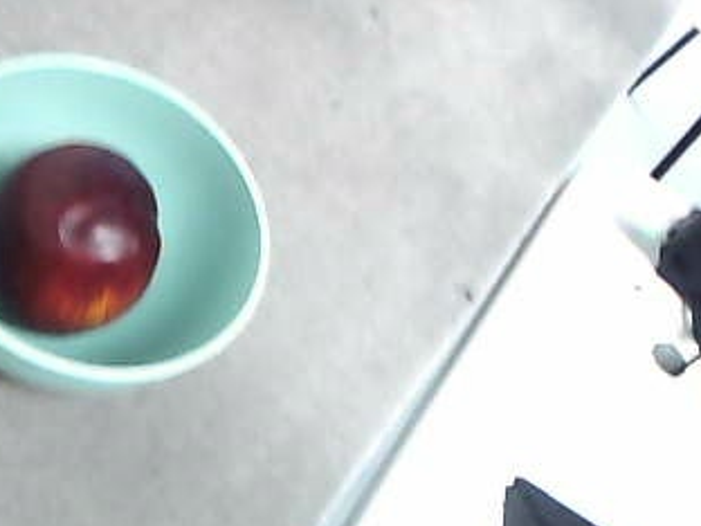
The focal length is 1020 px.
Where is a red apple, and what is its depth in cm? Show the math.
Position in the image: (75, 214)
Opposite edges: (73, 144), (73, 331)
Size in the image = 331 - 144 = 187 px
Actual size ≈ 6.2 cm
Depth = focal length · actual size / size in the image = 1020 · 6.2 / 187 = 33.8 cm
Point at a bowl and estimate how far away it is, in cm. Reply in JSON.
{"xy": [25, 106], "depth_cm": 36.1}
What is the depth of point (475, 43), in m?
0.545
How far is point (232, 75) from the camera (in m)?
0.460
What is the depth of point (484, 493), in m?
0.409
